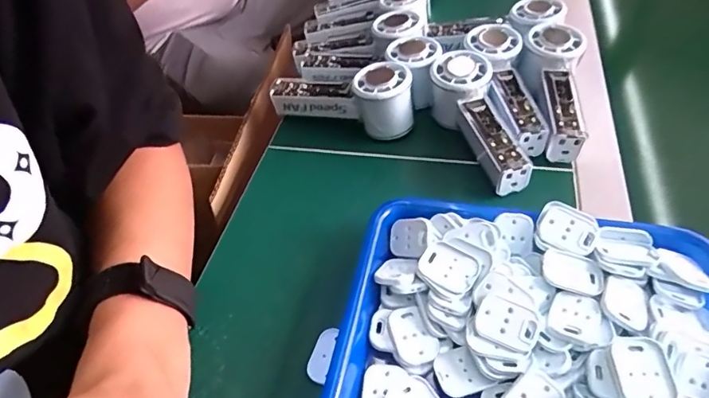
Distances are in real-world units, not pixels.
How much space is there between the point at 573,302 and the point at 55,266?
1.015ft

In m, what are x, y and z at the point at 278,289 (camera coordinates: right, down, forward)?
(-0.069, 0.082, 0.441)

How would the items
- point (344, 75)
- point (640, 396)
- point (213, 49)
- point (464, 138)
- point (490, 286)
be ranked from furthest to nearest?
point (213, 49)
point (344, 75)
point (464, 138)
point (490, 286)
point (640, 396)

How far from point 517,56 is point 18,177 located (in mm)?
434

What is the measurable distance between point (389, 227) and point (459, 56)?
19.6 cm

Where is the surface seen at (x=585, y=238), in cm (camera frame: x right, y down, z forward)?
(16.6, 2.8, 35.0)

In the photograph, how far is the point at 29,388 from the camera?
11.66 inches

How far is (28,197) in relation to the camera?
23.3 cm

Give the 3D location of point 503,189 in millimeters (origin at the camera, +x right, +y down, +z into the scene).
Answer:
(128, -9, 420)

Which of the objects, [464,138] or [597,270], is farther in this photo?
[464,138]

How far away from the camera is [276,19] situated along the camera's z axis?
1049 millimetres

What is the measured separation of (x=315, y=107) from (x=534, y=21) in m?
0.25

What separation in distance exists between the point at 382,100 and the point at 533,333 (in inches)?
9.72

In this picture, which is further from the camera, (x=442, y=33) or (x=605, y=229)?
(x=442, y=33)

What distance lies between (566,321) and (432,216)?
12.2 centimetres

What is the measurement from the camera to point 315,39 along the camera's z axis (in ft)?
1.96

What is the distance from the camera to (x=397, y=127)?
1.576 feet

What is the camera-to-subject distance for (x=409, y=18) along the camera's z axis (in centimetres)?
54.1

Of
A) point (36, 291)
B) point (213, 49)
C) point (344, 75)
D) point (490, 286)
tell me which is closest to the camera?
point (36, 291)

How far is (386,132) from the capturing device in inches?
19.28

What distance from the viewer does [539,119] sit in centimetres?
43.8

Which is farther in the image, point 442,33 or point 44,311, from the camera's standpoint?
point 442,33

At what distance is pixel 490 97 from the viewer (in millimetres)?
473
